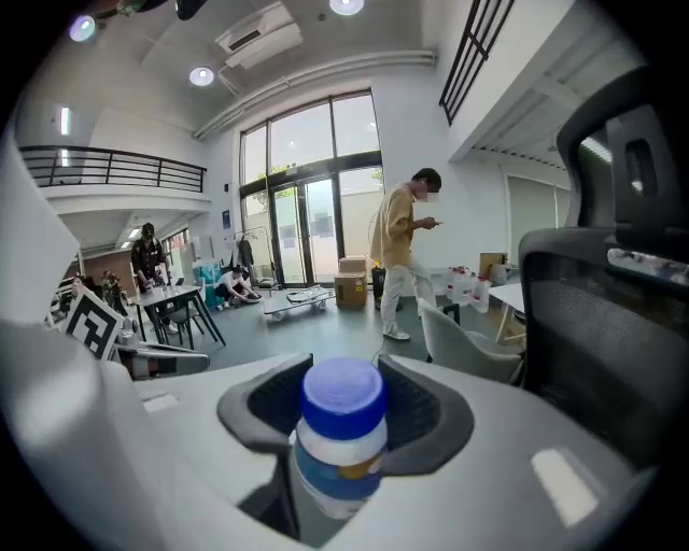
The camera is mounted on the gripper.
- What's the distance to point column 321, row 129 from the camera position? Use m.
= 2.916
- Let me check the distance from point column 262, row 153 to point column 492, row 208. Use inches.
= 208.7
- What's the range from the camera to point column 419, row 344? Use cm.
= 145.6
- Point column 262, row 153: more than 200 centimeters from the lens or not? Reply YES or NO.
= YES
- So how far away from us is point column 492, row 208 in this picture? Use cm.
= 229.3
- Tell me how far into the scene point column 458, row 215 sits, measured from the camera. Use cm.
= 247.1
